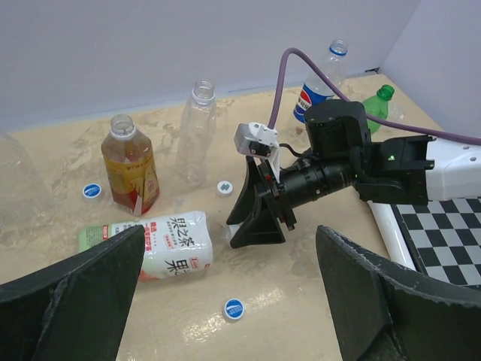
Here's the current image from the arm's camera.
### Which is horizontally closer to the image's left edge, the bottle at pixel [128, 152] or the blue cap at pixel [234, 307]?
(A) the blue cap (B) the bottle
(B) the bottle

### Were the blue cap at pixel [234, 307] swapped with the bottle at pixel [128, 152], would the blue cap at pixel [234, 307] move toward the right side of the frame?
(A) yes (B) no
(B) no

